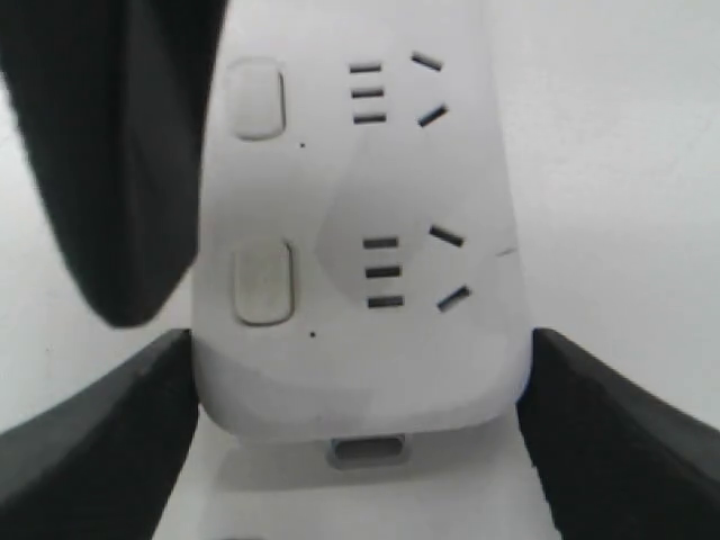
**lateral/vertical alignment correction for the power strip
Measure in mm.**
1 millimetre to the left, then 20 millimetres up.

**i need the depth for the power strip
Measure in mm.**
111 millimetres.

